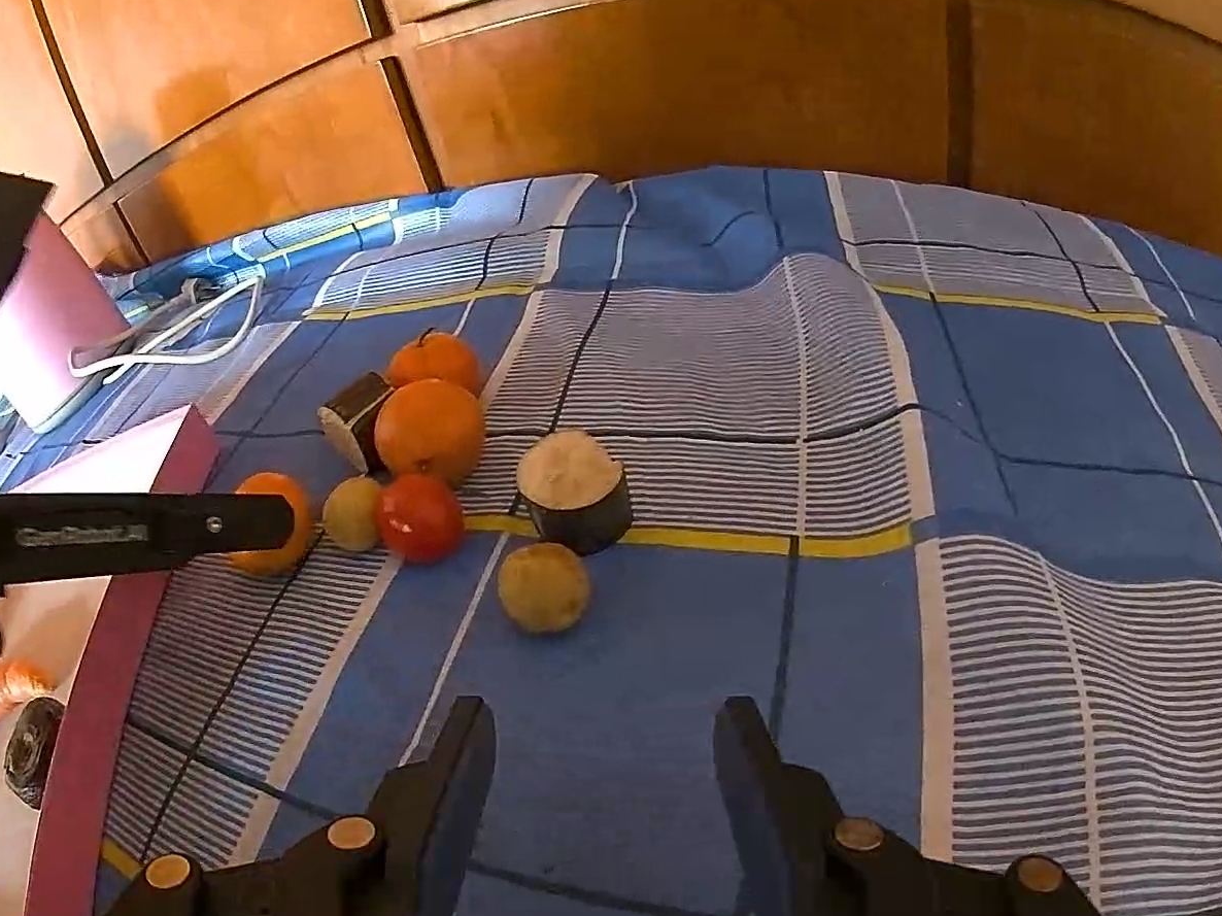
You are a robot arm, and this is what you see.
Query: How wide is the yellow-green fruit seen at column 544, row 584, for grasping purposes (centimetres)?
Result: about 2.5 centimetres
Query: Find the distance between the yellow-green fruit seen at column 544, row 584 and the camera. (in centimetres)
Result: about 17.0 centimetres
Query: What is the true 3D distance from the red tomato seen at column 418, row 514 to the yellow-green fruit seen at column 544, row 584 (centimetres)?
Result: about 5.5 centimetres
